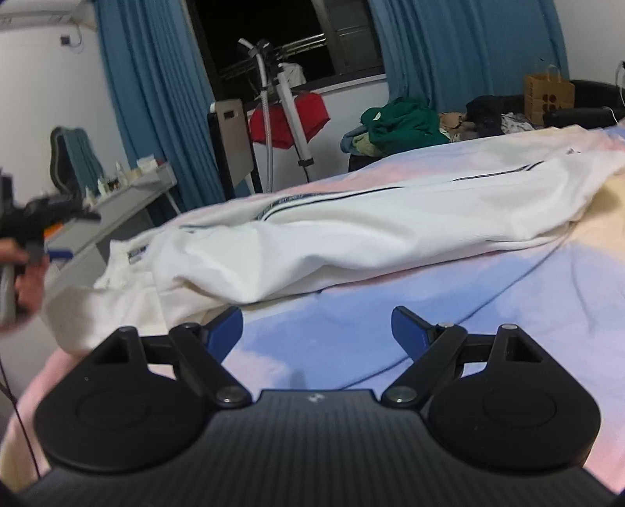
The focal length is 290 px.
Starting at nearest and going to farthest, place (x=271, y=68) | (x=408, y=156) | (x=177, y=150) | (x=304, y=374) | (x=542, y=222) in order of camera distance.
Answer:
(x=304, y=374) < (x=542, y=222) < (x=408, y=156) < (x=271, y=68) < (x=177, y=150)

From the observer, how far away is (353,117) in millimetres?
1659

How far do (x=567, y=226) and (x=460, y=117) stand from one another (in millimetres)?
1336

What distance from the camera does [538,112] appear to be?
115.8 centimetres

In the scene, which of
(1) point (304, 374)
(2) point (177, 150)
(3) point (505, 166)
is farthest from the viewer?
(2) point (177, 150)

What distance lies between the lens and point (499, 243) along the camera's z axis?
0.30 m

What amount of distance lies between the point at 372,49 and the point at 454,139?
84.3 centimetres

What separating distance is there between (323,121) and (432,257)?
126.5cm

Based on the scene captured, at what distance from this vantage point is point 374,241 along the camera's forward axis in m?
0.33

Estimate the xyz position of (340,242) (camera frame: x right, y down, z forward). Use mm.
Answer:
(25, -2, 333)

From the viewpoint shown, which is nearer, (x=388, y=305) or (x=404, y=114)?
(x=388, y=305)

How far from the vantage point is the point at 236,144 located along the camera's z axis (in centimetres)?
120.8

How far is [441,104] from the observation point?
1469 mm

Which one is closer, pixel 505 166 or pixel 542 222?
pixel 542 222

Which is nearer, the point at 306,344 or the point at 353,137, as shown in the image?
the point at 306,344

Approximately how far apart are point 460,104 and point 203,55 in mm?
1753

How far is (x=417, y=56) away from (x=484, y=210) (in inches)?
59.65

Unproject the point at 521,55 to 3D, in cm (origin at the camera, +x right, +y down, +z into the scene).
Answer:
(126.0, -117.2, 117.3)

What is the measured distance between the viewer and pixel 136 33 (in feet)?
4.45

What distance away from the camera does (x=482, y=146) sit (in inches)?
22.32

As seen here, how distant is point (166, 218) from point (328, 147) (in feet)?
4.42

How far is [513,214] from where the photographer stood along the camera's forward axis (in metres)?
0.29

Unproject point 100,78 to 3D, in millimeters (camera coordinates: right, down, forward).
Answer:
(-1666, -1275, 1480)
